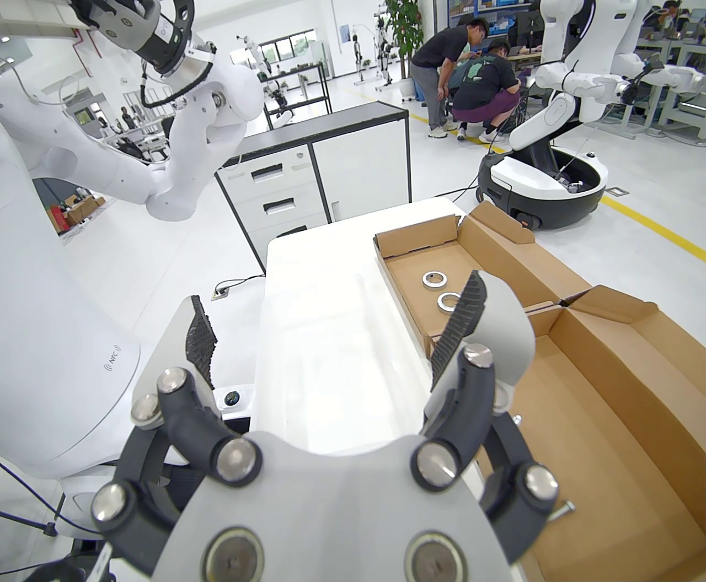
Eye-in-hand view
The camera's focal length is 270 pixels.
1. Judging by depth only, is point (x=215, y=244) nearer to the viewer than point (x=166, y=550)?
Nope.
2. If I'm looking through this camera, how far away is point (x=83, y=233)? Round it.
3.4 m.
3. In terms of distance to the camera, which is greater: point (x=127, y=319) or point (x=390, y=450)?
Point (x=127, y=319).
